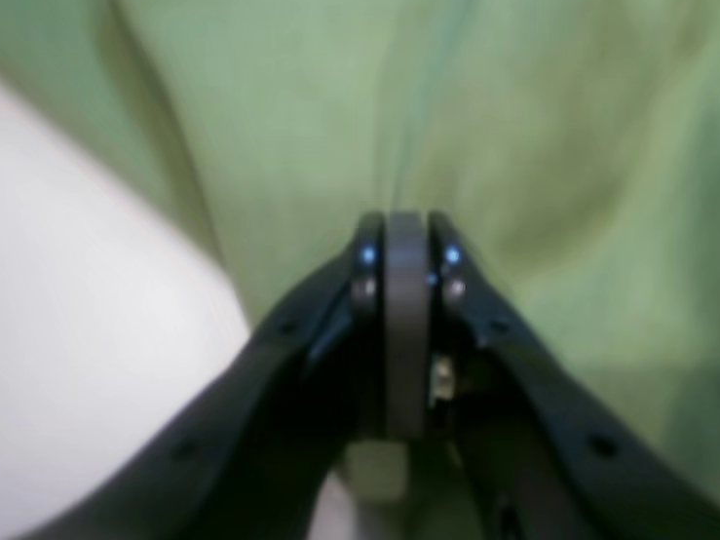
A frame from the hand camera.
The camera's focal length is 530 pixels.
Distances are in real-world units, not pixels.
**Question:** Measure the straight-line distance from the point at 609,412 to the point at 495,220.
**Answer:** approximately 6.8 centimetres

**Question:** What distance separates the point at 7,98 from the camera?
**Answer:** approximately 14.2 centimetres

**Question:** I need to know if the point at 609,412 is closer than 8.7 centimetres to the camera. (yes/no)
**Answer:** yes

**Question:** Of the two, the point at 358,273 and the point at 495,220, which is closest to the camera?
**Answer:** the point at 358,273

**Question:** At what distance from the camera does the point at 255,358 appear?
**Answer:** approximately 8.0 centimetres

